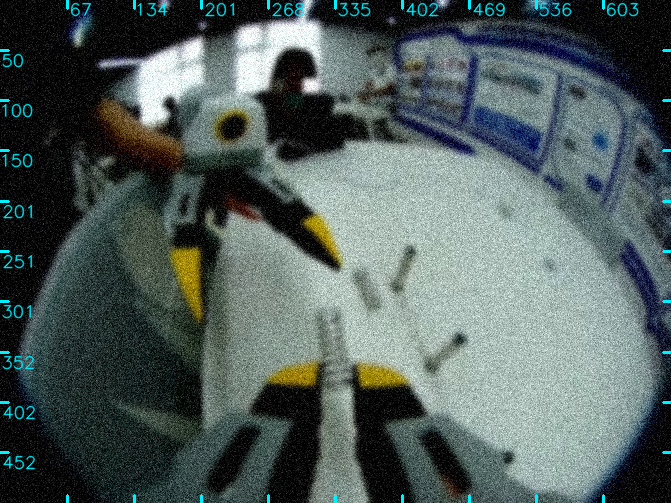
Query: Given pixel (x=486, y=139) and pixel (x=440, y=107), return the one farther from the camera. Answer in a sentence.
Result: Pixel (x=440, y=107) is further.
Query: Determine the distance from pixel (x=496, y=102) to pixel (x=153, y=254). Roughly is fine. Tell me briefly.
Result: Looks like 295 centimeters.
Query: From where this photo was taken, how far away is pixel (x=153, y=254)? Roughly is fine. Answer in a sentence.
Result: I'd estimate 21 centimeters.
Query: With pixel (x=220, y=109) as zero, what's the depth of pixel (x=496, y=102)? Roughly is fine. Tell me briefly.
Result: About 139 centimeters further away.
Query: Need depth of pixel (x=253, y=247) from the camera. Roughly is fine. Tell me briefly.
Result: About 29 centimeters.
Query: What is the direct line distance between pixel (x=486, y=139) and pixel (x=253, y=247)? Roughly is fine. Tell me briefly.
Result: Close to 284 centimeters.
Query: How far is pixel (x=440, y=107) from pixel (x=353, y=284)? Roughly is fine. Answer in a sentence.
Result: They're about 352 centimeters apart.
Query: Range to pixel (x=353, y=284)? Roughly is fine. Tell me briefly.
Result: Looks like 26 centimeters.
